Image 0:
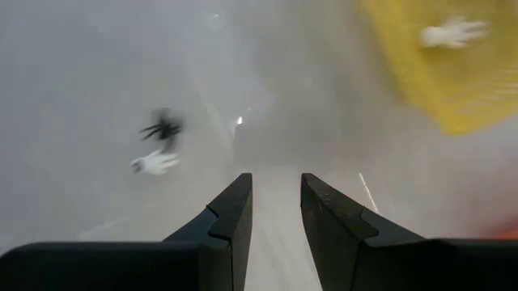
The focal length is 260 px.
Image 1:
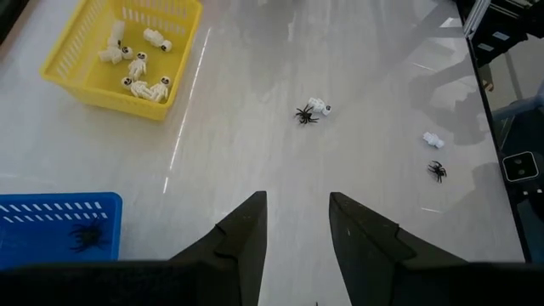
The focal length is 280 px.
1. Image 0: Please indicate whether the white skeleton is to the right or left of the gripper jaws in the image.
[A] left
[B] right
[B] right
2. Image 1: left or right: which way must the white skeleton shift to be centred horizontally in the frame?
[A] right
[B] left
[A] right
